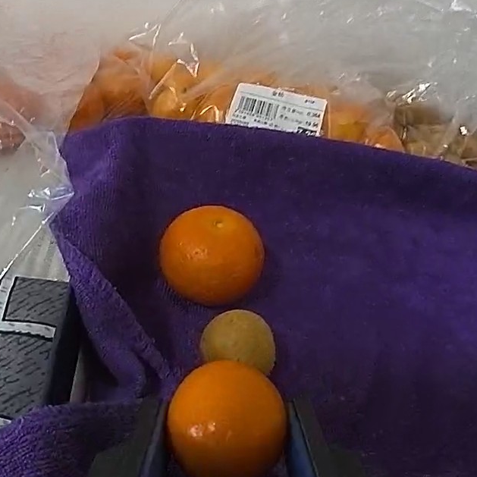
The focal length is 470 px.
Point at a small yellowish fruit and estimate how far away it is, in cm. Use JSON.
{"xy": [236, 342], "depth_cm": 14.7}
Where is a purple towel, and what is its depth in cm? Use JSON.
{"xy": [423, 252], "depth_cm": 22.5}
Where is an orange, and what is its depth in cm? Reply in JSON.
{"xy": [224, 422], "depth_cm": 10.0}
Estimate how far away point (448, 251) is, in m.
0.23
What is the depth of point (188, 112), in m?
0.27
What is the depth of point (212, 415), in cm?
10.1
